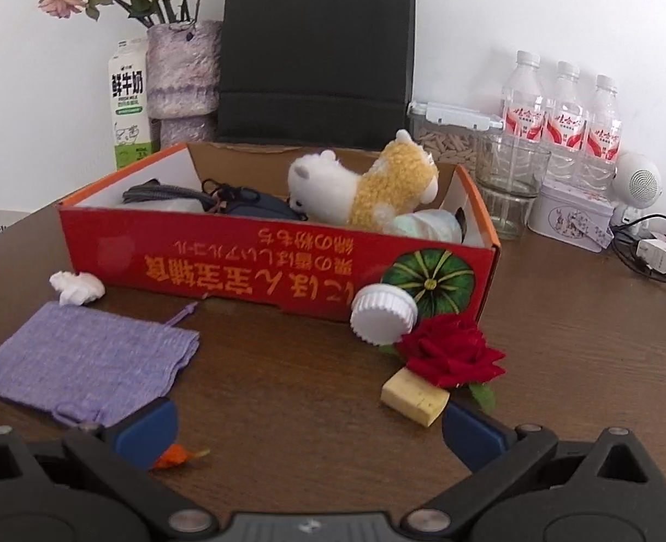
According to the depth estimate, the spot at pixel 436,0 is 18.8 in from the camera.
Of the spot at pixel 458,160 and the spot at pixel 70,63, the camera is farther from the spot at pixel 70,63.
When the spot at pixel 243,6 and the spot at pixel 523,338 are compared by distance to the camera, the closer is the spot at pixel 523,338.
